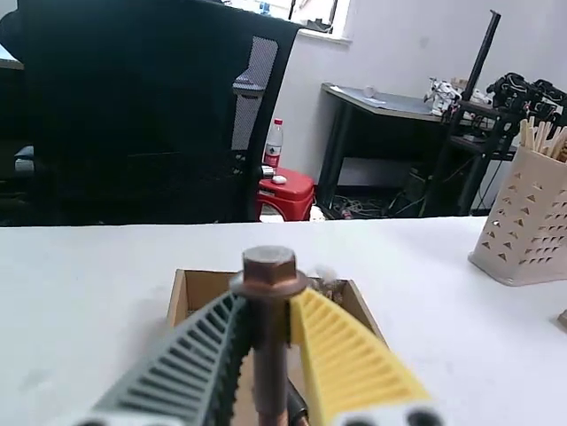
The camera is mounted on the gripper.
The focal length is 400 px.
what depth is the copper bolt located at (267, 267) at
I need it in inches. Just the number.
4.5

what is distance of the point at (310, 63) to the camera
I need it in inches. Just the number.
90.0

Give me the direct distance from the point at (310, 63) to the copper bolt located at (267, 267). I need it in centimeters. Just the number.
234.8

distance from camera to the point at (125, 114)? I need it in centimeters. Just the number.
74.8

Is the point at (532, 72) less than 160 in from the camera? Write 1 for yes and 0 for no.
1

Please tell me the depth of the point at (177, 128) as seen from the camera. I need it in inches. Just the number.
31.4

